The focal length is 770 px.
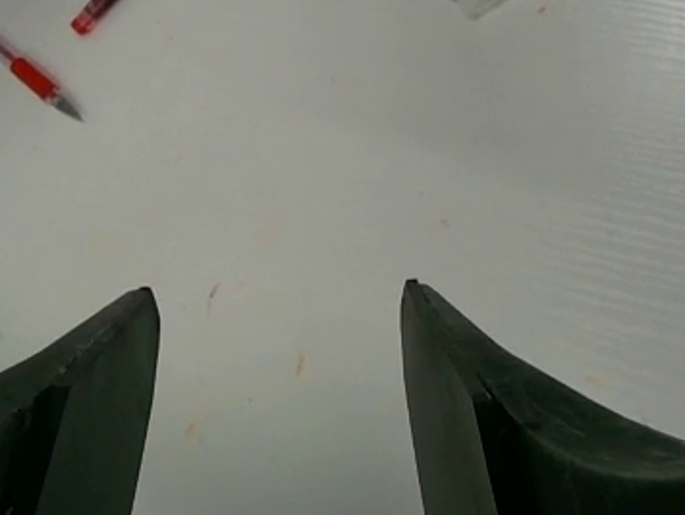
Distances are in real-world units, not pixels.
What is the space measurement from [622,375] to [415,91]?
5.39 inches

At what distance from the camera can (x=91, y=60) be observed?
1.251 feet

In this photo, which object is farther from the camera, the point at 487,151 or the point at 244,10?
the point at 244,10

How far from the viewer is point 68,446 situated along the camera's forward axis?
0.305 ft

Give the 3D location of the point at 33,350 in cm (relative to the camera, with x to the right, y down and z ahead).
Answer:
(-16.6, 5.0, 40.7)

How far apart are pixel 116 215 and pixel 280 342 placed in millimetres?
109

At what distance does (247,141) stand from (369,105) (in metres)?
0.061

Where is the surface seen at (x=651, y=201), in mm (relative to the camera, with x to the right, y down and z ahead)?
(113, -21, 285)

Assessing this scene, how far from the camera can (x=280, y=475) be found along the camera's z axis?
13.86 inches

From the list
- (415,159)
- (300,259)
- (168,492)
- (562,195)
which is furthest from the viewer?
(168,492)

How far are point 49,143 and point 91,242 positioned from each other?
5.9 centimetres

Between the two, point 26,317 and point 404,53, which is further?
point 26,317

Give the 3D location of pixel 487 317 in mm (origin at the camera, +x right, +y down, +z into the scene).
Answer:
(58, 24, 311)

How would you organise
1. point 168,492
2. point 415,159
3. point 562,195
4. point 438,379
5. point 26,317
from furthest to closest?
point 26,317 > point 168,492 > point 415,159 > point 562,195 > point 438,379

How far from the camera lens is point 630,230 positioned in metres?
0.288

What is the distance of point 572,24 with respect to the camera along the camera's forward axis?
0.955 feet

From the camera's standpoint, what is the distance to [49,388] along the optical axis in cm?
9.3

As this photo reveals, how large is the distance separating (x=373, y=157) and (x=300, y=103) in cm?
4.3

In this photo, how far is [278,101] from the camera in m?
0.341

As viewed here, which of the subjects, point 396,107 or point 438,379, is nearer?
point 438,379

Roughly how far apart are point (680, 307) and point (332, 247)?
13.9 cm

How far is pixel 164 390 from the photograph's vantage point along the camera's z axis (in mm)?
374

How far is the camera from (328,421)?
341mm
